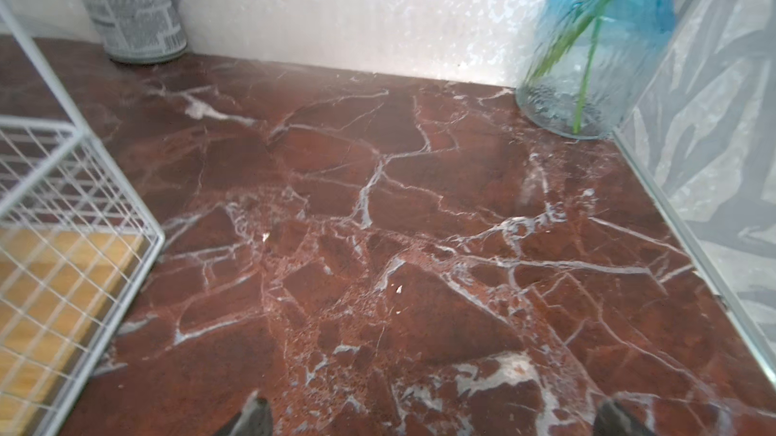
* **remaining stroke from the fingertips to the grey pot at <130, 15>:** 29.7 cm
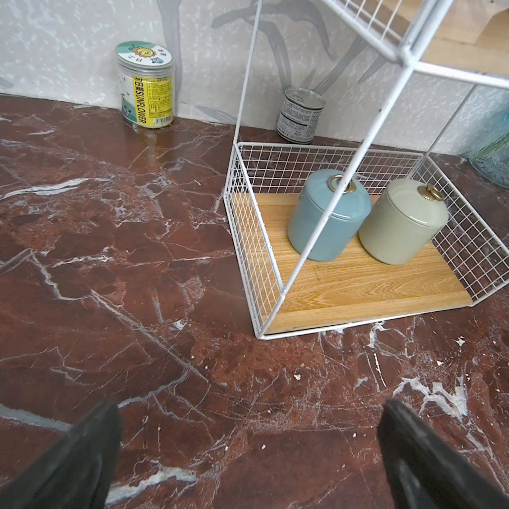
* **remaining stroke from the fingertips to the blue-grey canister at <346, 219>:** 21.5 cm
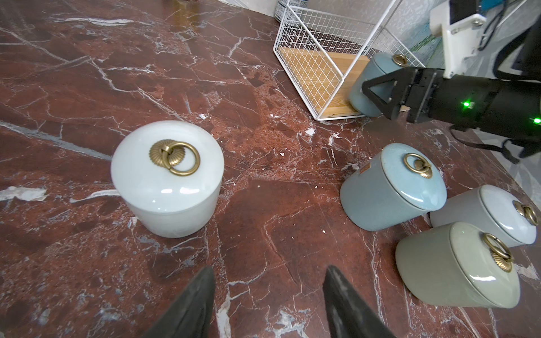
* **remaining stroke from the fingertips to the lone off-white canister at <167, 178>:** 4.5 cm
